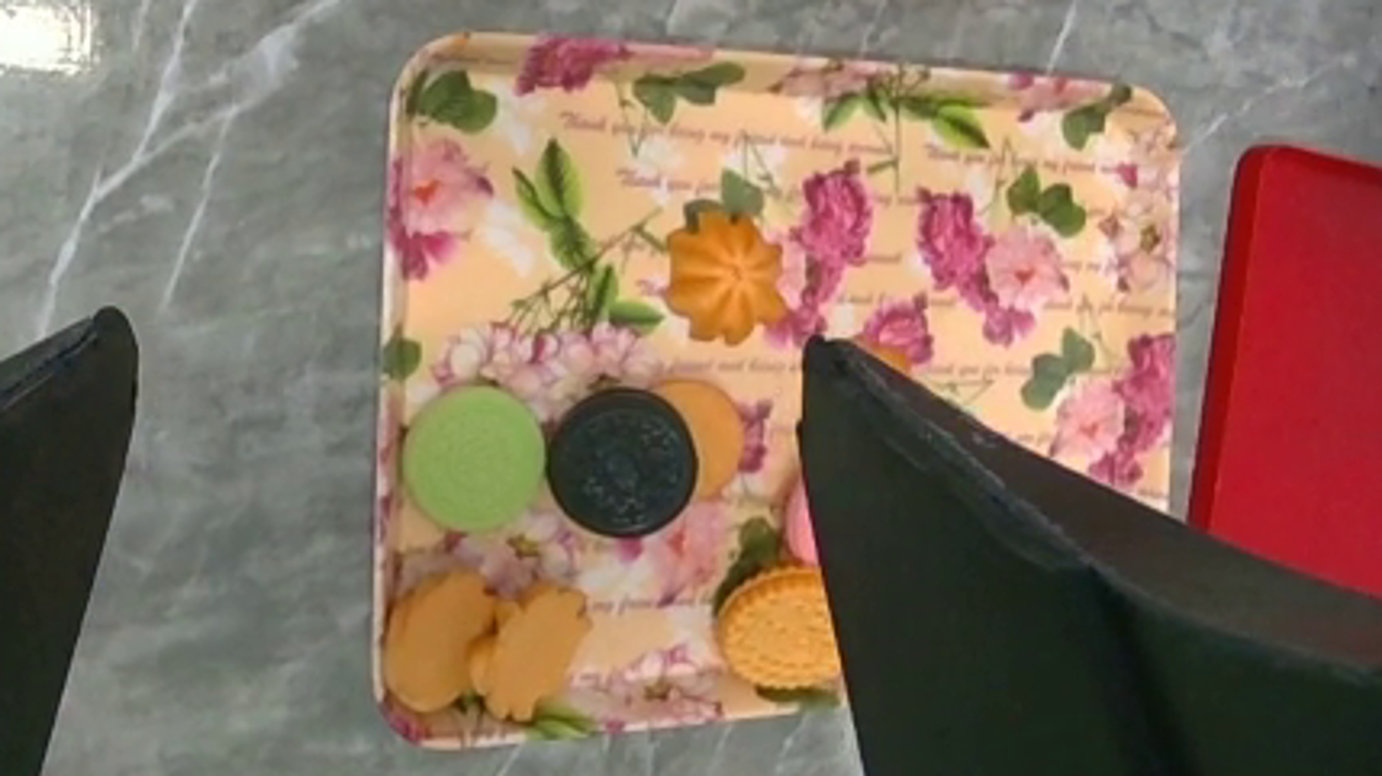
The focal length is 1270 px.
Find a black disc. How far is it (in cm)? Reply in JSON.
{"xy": [623, 455], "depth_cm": 38.0}
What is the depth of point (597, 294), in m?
0.398
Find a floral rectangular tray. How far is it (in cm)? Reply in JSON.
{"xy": [974, 223], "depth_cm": 44.5}
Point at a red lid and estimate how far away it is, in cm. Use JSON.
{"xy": [1373, 439], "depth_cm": 51.5}
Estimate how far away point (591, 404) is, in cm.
38.1
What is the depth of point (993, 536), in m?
0.090
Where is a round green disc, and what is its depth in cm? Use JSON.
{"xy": [471, 442], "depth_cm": 37.8}
